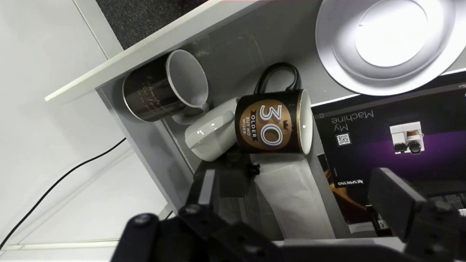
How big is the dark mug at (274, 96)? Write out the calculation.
Physical span ≈ 13.0 cm
Edge pixels: (273, 152), (275, 64)
Span in pixels = √((275 − 273)² + (152 − 64)²) = 88 px
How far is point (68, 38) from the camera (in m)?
1.09
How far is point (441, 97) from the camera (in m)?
0.34
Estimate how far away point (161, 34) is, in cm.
29.1
